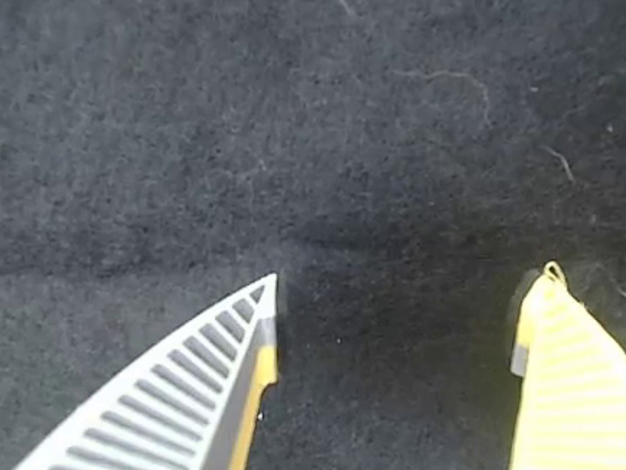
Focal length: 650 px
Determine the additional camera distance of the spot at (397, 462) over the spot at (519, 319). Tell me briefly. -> The spot at (397, 462) is 25 millimeters farther back.
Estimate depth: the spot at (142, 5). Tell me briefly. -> Somewhere near 113 millimeters.
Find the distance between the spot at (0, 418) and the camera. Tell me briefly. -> Looks like 149 millimeters.
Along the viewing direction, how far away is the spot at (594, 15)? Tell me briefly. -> The spot at (594, 15) sits about 108 millimeters away.
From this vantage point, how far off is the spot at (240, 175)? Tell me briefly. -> The camera is 124 millimeters from the spot at (240, 175).
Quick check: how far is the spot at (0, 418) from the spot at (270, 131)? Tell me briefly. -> About 90 millimeters apart.
